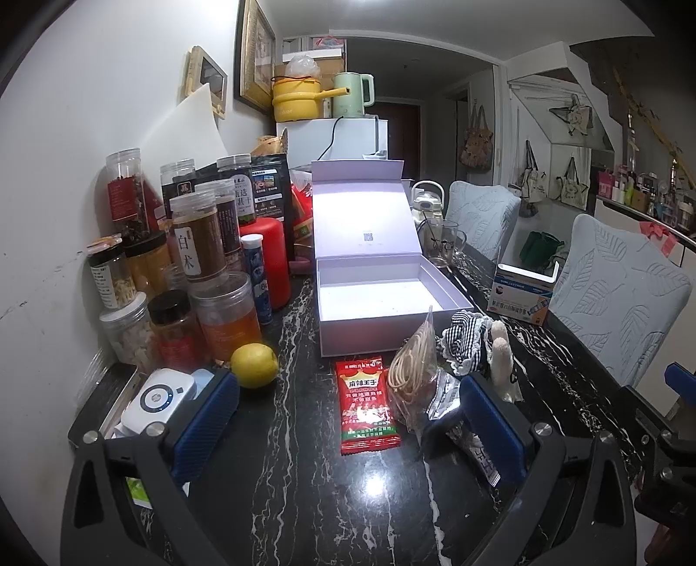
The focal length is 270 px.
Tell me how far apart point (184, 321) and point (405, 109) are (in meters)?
4.229

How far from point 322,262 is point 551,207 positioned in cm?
246.8

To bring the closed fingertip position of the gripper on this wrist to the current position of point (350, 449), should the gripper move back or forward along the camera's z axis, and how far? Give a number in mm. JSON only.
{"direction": "forward", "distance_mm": 100}

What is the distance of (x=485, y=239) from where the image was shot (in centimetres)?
77.1

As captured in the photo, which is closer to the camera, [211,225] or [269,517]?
[269,517]

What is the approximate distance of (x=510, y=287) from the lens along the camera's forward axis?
40.9cm

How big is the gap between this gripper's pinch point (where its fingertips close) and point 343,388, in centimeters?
18.3

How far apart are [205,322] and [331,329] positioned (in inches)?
6.37

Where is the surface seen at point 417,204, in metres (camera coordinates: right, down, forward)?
(0.194, -0.246, 0.685)

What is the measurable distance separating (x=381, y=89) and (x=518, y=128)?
2.149 meters

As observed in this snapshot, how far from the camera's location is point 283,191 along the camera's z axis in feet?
1.690

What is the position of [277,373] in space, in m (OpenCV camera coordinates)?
(-0.089, 0.103, 0.329)

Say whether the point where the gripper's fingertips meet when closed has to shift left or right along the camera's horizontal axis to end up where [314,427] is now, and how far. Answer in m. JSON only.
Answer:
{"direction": "left", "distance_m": 0.033}

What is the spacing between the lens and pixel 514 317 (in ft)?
1.380

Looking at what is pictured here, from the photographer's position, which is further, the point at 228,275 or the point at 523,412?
the point at 228,275

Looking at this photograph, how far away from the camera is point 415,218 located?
69.8 cm

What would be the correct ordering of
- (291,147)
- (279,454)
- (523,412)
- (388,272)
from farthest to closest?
(291,147), (388,272), (523,412), (279,454)

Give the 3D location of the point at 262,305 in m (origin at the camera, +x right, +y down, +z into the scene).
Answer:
(-0.134, 0.018, 0.412)

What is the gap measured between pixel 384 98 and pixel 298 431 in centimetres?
427.3

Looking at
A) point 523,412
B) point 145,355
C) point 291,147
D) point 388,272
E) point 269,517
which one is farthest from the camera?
point 291,147

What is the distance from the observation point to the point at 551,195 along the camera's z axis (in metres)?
1.792

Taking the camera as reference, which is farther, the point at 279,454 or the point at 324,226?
the point at 324,226

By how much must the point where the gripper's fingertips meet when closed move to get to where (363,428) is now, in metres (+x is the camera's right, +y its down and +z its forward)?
(0.018, 0.101, 0.115)

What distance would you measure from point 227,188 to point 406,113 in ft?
13.371

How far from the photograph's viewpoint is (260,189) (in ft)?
1.579

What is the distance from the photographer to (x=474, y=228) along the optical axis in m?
0.855

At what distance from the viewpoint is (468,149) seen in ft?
6.774
